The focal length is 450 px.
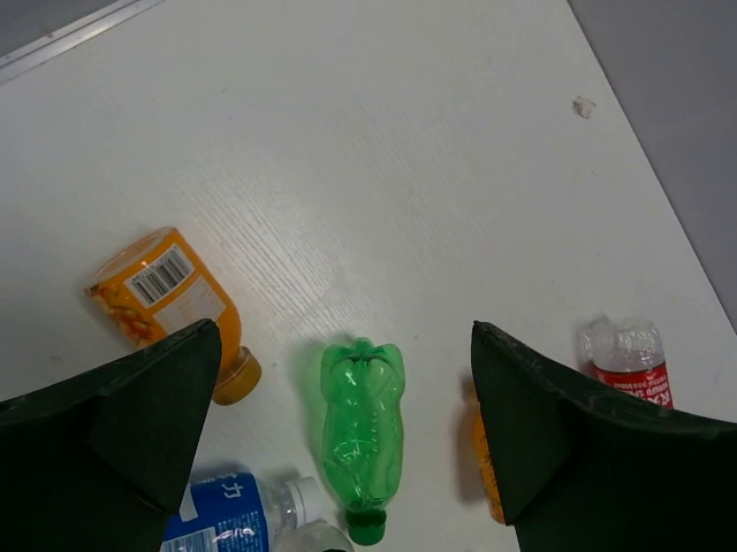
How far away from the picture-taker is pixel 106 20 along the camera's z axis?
306 mm

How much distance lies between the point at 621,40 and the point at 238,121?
0.391m

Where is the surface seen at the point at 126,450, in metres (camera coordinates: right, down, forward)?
(-0.048, 0.035, 0.092)

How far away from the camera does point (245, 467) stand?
0.338 metres

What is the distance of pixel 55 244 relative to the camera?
0.292 m

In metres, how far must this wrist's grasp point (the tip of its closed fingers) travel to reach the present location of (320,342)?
0.215

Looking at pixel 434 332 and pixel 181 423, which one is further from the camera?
pixel 434 332

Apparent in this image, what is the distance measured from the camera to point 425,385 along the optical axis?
0.397m

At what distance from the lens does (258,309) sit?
1.122 feet

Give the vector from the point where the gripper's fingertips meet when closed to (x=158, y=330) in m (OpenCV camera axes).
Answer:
(-0.107, 0.011, 0.101)

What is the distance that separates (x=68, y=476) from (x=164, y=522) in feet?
0.146

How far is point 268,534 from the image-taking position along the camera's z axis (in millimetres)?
295

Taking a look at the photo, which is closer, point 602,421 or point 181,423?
point 602,421

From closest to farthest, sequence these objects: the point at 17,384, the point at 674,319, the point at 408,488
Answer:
the point at 17,384 < the point at 408,488 < the point at 674,319

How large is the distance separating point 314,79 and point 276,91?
1.32 inches

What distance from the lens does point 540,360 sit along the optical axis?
0.346ft

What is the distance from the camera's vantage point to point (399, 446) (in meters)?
0.330

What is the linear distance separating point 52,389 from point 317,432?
0.951 ft

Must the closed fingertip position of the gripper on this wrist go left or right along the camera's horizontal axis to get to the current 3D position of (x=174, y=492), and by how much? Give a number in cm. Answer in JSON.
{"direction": "left", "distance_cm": 4.2}

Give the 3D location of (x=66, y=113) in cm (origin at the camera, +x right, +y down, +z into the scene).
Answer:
(-19.3, -11.0, 29.4)

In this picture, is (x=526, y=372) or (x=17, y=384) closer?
(x=526, y=372)

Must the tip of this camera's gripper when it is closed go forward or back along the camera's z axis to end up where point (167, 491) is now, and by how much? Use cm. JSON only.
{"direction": "back", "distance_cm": 3.9}

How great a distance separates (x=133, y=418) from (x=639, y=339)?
456 mm

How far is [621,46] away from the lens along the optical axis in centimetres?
45.3

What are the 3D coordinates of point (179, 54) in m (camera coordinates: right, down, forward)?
(-0.130, -0.162, 0.321)

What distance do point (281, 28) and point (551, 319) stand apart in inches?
14.23

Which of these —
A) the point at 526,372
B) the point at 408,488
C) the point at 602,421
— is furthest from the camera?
the point at 408,488
